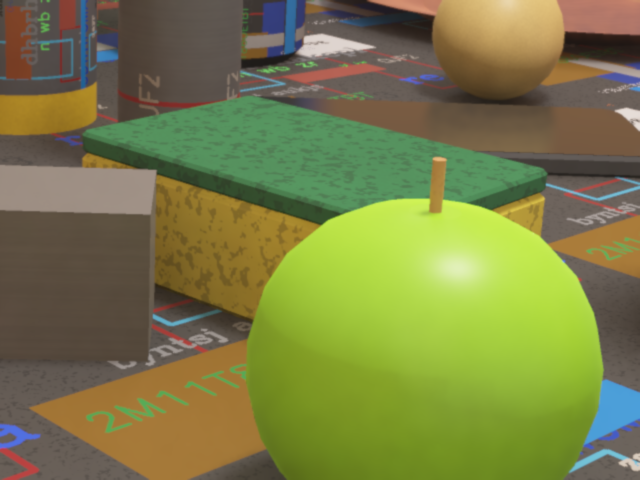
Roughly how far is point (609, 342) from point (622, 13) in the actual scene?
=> approximately 0.507 m
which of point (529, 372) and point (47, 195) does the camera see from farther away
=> point (47, 195)
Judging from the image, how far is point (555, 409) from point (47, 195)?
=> approximately 0.150 m
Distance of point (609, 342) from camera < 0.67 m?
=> yep
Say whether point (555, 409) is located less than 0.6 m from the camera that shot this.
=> yep
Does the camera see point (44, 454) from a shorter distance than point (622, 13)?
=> yep
